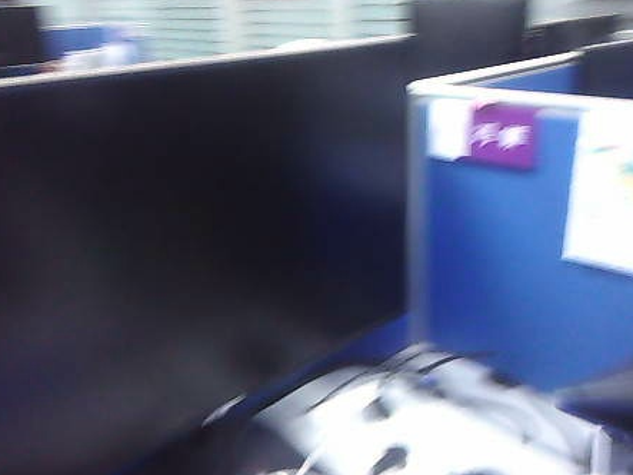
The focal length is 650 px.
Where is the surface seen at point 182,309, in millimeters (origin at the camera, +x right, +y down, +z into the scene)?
(-126, 68, 615)

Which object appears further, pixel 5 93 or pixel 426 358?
pixel 426 358

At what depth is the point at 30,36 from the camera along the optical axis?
6.929 feet

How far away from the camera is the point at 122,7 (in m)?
3.24

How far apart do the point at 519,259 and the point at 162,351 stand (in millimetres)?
530

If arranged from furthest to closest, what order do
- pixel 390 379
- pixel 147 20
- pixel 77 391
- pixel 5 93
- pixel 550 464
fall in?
pixel 147 20 > pixel 390 379 > pixel 550 464 > pixel 77 391 > pixel 5 93

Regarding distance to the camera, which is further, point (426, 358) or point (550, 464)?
point (426, 358)

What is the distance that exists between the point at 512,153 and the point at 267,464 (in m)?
0.51

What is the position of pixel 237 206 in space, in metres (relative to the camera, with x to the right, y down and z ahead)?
(-0.075, -0.029, 0.622)

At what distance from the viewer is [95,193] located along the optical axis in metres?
0.52

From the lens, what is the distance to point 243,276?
0.65 metres

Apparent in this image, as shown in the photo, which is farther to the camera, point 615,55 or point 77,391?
point 615,55

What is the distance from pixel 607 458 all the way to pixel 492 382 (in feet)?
0.80

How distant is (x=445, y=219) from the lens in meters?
0.99

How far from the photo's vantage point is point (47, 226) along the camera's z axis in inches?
19.93

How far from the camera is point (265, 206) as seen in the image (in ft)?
2.12

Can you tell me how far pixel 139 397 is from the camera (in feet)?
2.01

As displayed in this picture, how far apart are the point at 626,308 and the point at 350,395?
38.4 centimetres

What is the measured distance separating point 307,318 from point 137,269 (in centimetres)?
22.8

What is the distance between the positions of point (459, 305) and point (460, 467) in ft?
1.00

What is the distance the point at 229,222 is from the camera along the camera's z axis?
621 millimetres

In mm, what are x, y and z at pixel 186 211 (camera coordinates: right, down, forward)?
(-117, -24, 586)

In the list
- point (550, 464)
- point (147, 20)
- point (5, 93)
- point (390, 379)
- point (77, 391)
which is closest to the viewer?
point (5, 93)
